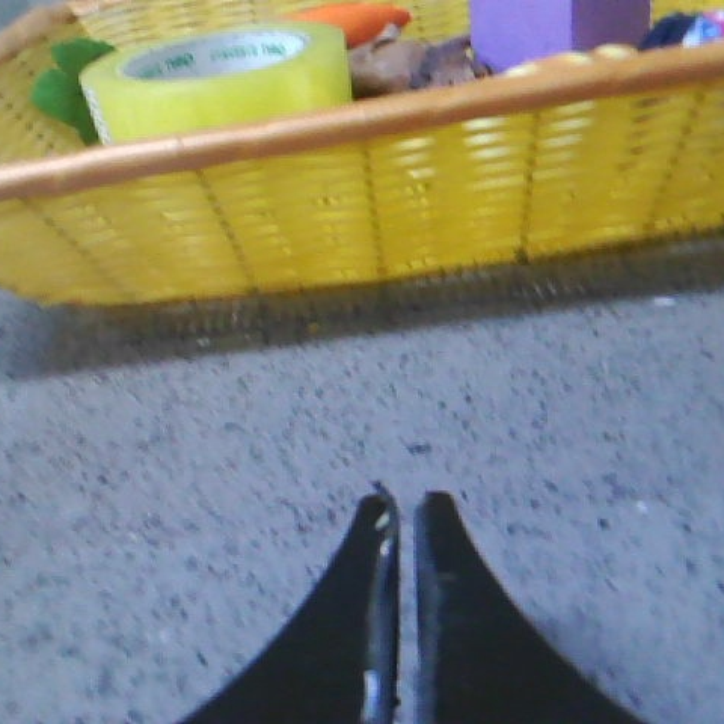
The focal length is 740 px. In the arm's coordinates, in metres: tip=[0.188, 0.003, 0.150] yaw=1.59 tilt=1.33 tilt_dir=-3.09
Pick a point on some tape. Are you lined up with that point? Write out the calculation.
Tape: pixel (279, 68)
Where the gripper would land if lowered straight down: (430, 695)
Error right in the image ≈ -0.040 m
Error up in the image ≈ 0.224 m
Image right, in the arm's axes = (cos(yaw), sin(yaw)) = (cos(1.59), sin(1.59)) = (-0.019, 1.000)
Image up, in the arm's axes = (-sin(yaw), cos(yaw)) = (-1.000, -0.019)
Move = error right × image right + error up × image up = -0.040 × (-0.019, 1.000) + 0.224 × (-1.000, -0.019) = (-0.223, -0.044) m
Target = tip + move = (0.188, 0.003) + (-0.223, -0.044) = (-0.035, -0.041) m
Length of the move = √((-0.223)² + (-0.044)²) = 0.227 m
Lined up (within 0.02 m)? 0.227 ≥ 0.02, so no
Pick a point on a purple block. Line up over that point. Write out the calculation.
Purple block: pixel (515, 30)
Where the gripper would land if lowered straight down: (430, 695)
Error right in the image ≈ 0.062 m
Error up in the image ≈ 0.287 m
Image right, in the arm's axes = (cos(yaw), sin(yaw)) = (cos(1.59), sin(1.59)) = (-0.019, 1.000)
Image up, in the arm's axes = (-sin(yaw), cos(yaw)) = (-1.000, -0.019)
Move = error right × image right + error up × image up = 0.062 × (-0.019, 1.000) + 0.287 × (-1.000, -0.019) = (-0.288, 0.057) m
Target = tip + move = (0.188, 0.003) + (-0.288, 0.057) = (-0.100, 0.060) m
Length of the move = √((-0.288)² + 0.057²) = 0.294 m
Already lined up (within 0.02 m)? 0.294 ≥ 0.02, so no
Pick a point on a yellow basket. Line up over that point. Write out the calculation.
Yellow basket: pixel (658, 144)
Where the gripper would land if lowered straight down: (430, 695)
Error right in the image ≈ 0.077 m
Error up in the image ≈ 0.123 m
Image right, in the arm's axes = (cos(yaw), sin(yaw)) = (cos(1.59), sin(1.59)) = (-0.019, 1.000)
Image up, in the arm's axes = (-sin(yaw), cos(yaw)) = (-1.000, -0.019)
Move = error right × image right + error up × image up = 0.077 × (-0.019, 1.000) + 0.123 × (-1.000, -0.019) = (-0.124, 0.075) m
Target = tip + move = (0.188, 0.003) + (-0.124, 0.075) = (0.064, 0.078) m
Length of the move = √((-0.124)² + 0.075²) = 0.145 m
Already lined up (within 0.02 m)? 0.145 ≥ 0.02, so no
